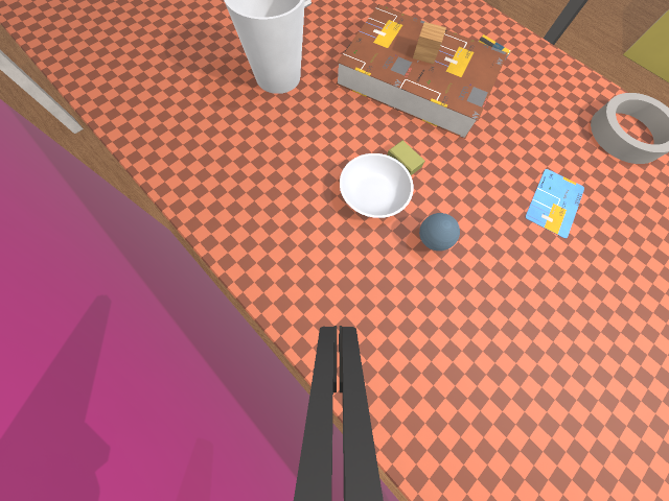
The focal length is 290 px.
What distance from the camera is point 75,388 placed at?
21.0cm

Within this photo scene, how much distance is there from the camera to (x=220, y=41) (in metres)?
0.44

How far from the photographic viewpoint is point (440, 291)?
0.32 metres

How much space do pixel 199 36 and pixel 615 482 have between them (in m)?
0.74

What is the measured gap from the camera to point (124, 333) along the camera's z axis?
1.056 feet

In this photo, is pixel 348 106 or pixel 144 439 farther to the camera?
pixel 348 106

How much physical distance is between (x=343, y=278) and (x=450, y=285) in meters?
0.12

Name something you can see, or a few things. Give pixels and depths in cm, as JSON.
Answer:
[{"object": "cube", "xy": [429, 43], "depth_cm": 36.8}, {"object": "book", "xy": [417, 81], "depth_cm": 37.8}, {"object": "cup", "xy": [271, 40], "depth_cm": 32.6}, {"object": "bowl", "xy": [376, 185], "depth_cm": 35.9}, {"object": "battery", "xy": [493, 44], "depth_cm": 43.7}, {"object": "ball", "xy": [439, 232], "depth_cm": 30.2}]

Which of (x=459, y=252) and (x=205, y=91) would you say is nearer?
(x=459, y=252)

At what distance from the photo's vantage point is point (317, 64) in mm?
428

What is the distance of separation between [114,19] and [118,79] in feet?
0.42

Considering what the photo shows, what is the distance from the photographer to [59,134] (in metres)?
1.41

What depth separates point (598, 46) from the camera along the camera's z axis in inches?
69.67

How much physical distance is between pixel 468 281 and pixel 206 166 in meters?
0.35

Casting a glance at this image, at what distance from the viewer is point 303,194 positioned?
355 millimetres

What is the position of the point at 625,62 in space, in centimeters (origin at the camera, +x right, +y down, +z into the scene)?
(176.4, -114.3, 173.3)

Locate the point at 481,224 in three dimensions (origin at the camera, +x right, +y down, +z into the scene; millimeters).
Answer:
(180, -31, 351)

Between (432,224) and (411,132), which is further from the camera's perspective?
(411,132)
